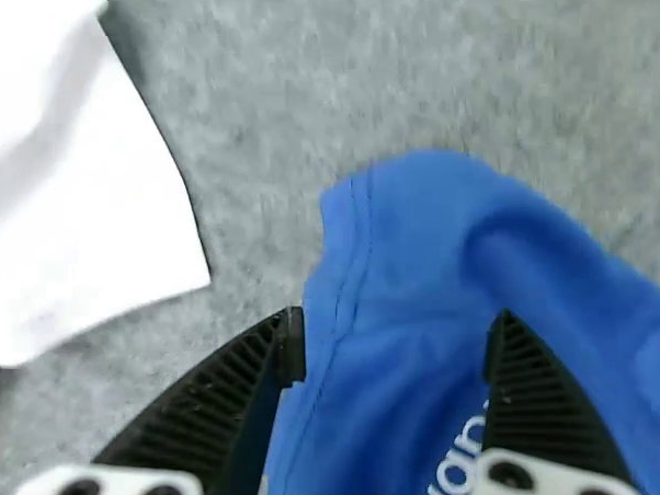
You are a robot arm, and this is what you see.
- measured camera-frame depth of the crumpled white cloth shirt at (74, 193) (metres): 0.17
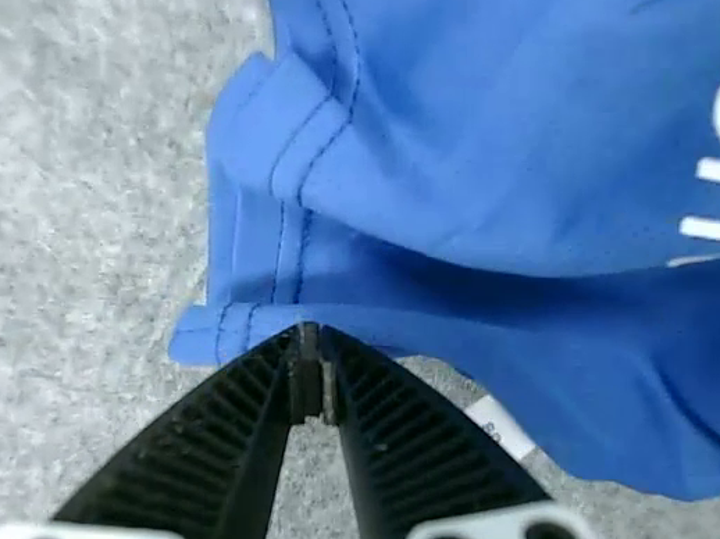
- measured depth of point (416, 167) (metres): 0.12
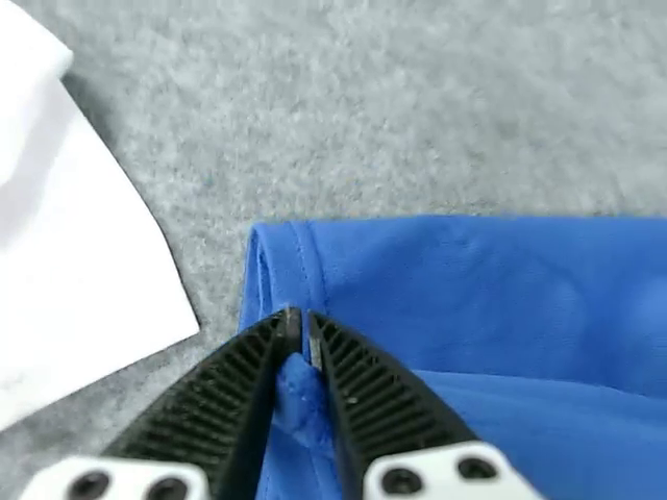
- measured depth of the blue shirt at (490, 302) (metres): 0.18
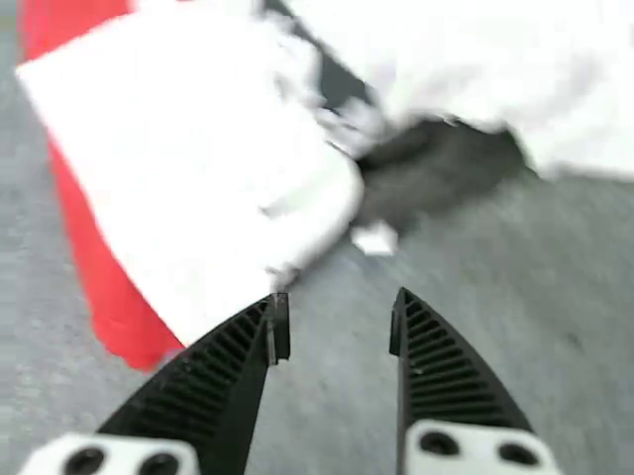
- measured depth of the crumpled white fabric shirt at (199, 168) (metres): 0.21
